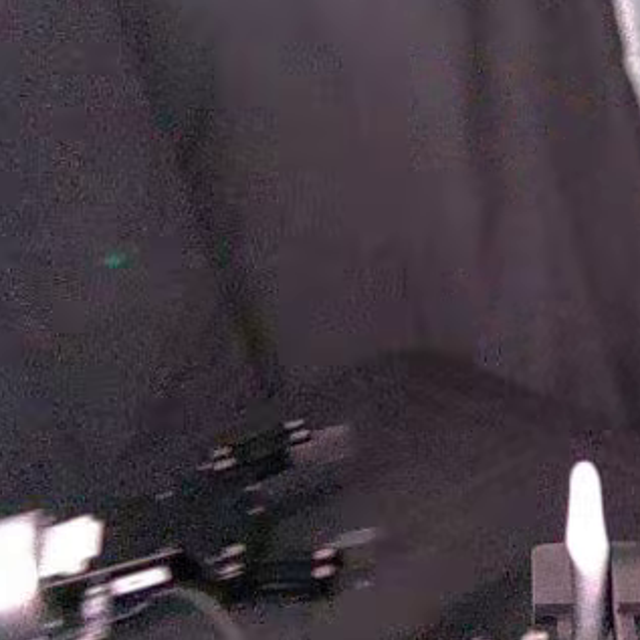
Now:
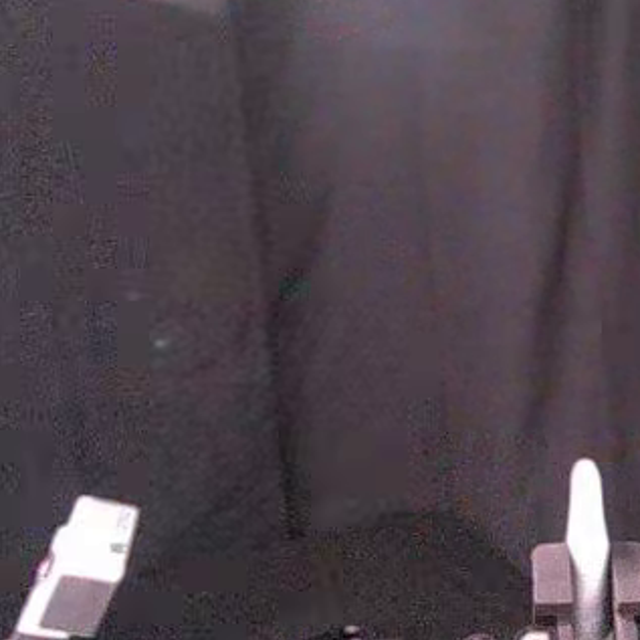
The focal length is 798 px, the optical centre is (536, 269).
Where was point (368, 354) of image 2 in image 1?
[301, 199]
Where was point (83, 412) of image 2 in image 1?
[13, 310]
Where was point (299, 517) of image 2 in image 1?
[274, 379]
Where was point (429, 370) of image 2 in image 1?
[370, 205]
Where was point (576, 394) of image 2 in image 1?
[529, 201]
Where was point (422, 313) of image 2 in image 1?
[348, 146]
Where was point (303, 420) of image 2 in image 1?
[251, 280]
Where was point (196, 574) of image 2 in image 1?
[179, 449]
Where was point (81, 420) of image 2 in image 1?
[13, 319]
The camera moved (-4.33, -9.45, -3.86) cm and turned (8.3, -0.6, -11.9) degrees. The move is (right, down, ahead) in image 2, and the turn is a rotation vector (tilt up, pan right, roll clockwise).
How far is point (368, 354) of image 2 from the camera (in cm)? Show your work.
Same point in image 1: (301, 199)
Lens distortion: small
Corrected for the turn = (301, 199) rotated by (-8.3, 0.6, 11.9) degrees = (319, 268)
Shift in y = 268 − 354 = -86 px
Pixels from centre = 268 − 269 = -1 px
Depth = (focal length × move down − pixels from centre × move ahead) ÷ shift = (798 × (-9.45) − (-1) × (-3.86)) ÷ (-86) = (-7541.1 − 3.86) ÷ (-86) = -7544.96 ÷ (-86) = 87.7 cm
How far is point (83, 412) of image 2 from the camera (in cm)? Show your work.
Same point in image 1: (13, 310)
Lens distortion: too large to triangulate
Estimated depth ≈ 75.0 cm
